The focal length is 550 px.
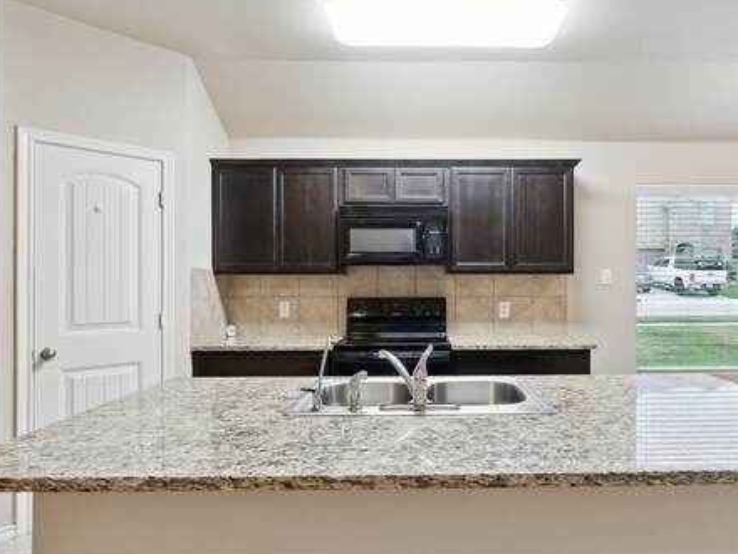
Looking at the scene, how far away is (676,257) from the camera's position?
3.87 metres

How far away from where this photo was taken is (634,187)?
12.6 ft

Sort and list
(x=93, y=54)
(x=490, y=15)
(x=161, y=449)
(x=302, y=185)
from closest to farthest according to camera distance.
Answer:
(x=161, y=449) < (x=490, y=15) < (x=93, y=54) < (x=302, y=185)

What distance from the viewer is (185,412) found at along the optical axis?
1.72m

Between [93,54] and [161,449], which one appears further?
[93,54]

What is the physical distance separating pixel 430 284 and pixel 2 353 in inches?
98.0

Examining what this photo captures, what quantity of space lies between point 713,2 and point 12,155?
3.53m

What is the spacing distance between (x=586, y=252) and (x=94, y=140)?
10.4 feet

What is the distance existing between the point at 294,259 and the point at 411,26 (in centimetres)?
170

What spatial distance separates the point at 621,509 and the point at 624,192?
10.3 ft

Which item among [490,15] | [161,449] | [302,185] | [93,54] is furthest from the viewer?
[302,185]

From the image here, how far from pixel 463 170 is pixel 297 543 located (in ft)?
9.36

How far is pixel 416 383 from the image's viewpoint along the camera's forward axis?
5.77ft

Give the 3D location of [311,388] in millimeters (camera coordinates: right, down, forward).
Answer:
(-201, 401, 2008)

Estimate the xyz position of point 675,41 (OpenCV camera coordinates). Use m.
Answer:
(1.74, -1.34, 2.96)

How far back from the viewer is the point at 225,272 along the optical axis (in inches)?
152

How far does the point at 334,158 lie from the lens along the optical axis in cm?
394

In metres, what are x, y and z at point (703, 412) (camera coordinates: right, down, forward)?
(0.98, 0.40, 1.50)

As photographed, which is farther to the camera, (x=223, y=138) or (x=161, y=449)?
(x=223, y=138)

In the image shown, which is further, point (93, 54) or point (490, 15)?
point (93, 54)

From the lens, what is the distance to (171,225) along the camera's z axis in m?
3.44

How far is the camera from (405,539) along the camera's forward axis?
4.20 feet

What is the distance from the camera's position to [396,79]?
355cm
